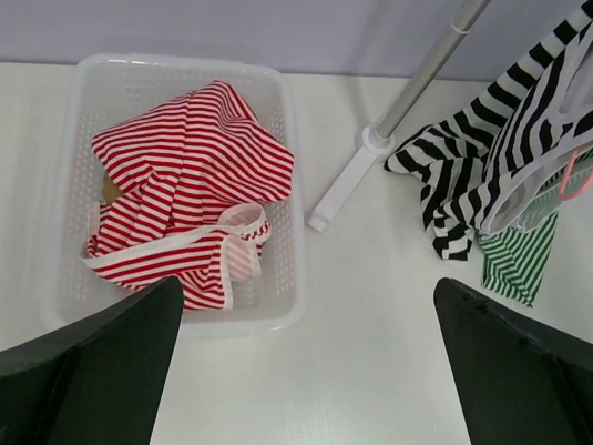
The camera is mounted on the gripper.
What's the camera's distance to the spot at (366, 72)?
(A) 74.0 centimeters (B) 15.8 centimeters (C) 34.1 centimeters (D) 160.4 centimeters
A
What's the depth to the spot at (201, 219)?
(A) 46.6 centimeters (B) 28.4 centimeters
A
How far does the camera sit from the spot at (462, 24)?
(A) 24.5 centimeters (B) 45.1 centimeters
B
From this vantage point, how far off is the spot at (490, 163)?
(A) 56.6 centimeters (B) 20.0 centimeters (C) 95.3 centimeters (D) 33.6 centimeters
A
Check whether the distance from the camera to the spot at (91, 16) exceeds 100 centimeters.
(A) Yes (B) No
B
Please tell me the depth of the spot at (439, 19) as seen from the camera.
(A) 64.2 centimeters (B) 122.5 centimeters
A
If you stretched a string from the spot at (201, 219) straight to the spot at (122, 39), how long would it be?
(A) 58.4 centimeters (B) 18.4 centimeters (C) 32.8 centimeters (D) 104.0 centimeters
C
